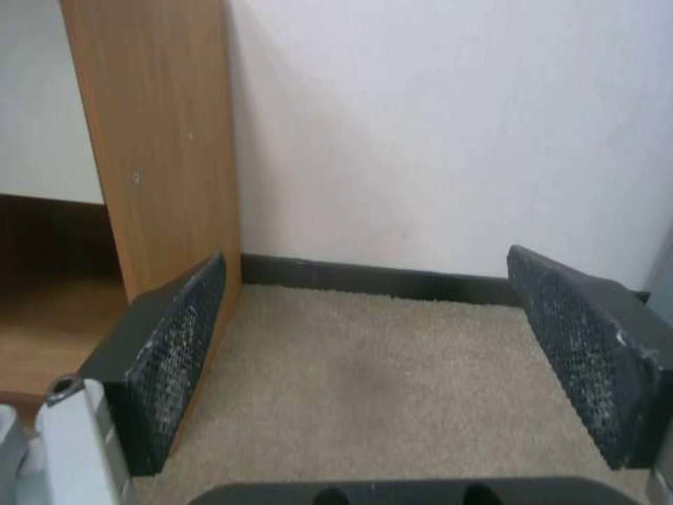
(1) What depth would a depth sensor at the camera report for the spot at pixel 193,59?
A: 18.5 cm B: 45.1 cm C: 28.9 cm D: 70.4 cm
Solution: B: 45.1 cm
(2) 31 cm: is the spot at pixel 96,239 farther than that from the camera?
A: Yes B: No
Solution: A: Yes
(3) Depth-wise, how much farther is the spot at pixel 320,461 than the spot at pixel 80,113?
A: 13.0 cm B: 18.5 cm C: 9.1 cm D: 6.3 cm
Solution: B: 18.5 cm
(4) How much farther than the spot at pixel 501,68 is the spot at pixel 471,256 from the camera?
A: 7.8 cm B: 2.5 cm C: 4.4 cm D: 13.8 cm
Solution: D: 13.8 cm
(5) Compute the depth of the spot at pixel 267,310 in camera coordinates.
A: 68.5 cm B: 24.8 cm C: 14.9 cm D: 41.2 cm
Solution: A: 68.5 cm
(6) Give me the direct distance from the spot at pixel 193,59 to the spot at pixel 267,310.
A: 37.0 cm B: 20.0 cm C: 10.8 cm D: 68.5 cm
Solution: A: 37.0 cm
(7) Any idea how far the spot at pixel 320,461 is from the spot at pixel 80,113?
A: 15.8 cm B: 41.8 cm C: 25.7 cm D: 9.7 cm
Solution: B: 41.8 cm
